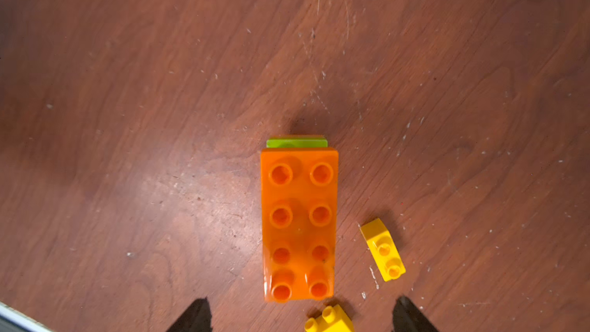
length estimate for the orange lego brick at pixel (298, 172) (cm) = 6.4
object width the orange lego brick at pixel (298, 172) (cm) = 3.2
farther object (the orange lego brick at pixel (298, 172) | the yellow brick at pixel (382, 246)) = yellow brick
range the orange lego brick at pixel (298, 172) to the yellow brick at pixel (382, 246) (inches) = 3.6
